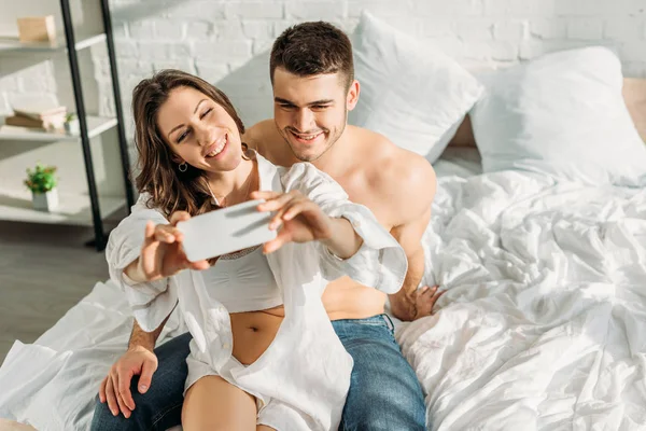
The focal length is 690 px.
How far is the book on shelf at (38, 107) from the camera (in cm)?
300.7
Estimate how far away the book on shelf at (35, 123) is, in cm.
287.7
